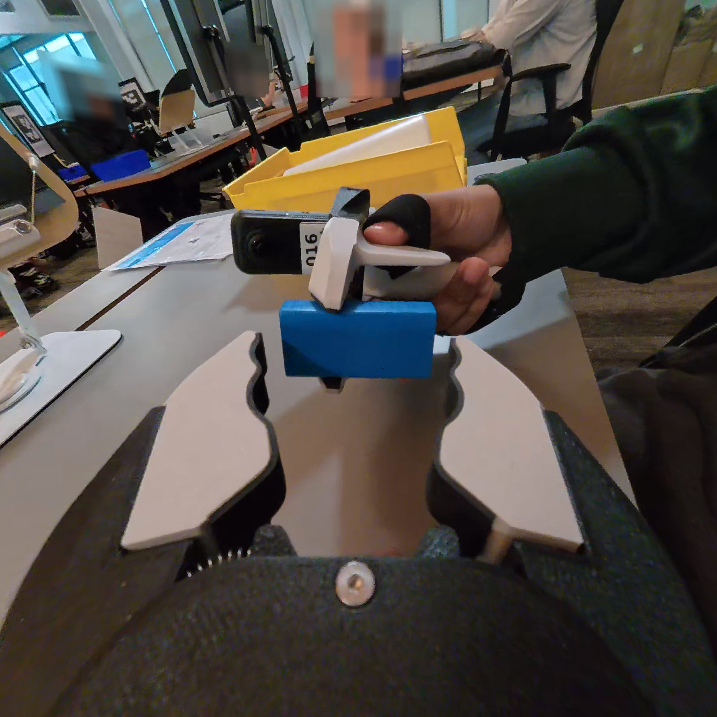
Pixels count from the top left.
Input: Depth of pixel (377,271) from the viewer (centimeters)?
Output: Around 19.5 centimeters.
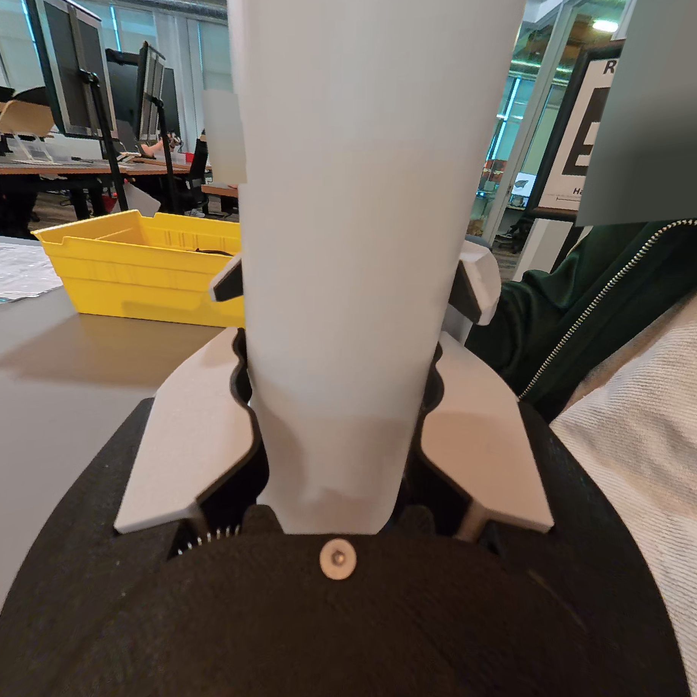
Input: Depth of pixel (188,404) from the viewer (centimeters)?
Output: Around 8.5 centimeters.
